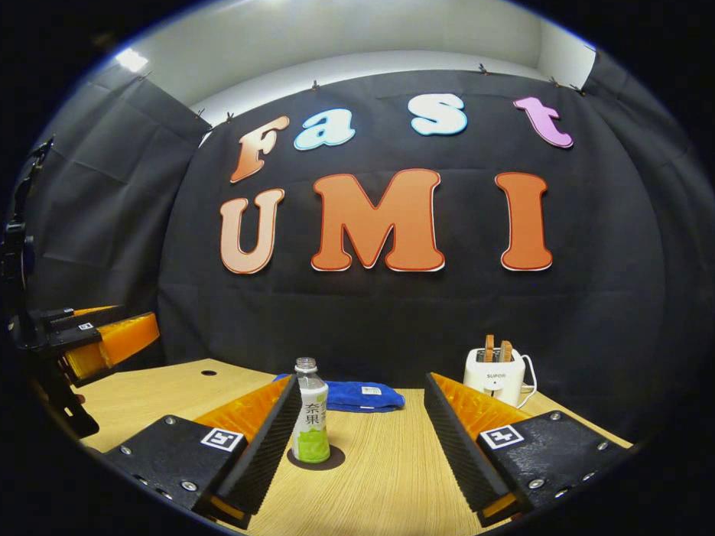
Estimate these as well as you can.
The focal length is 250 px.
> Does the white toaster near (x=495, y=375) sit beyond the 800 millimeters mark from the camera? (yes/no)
no
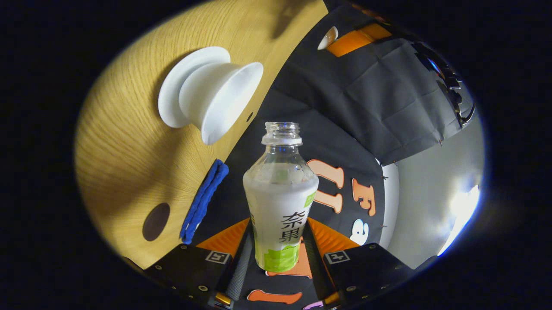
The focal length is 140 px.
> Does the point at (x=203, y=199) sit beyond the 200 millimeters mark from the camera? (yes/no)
yes
